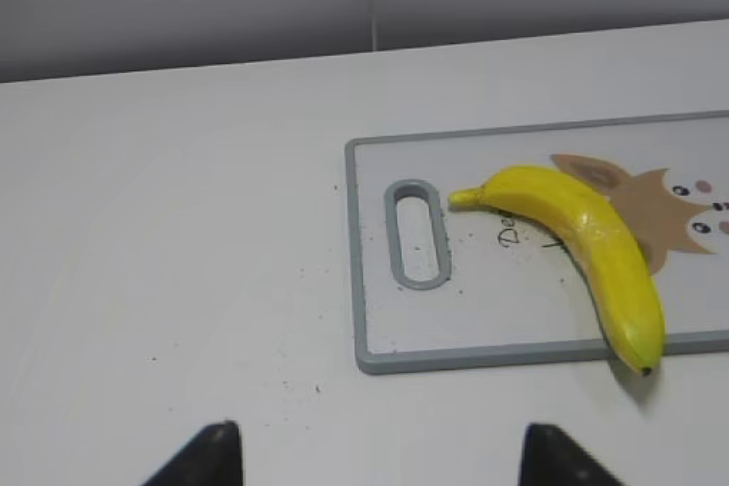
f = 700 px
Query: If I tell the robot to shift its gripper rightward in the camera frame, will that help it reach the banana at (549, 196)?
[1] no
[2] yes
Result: 2
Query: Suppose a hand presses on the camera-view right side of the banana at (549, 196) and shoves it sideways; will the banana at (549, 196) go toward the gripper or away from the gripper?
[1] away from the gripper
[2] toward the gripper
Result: 2
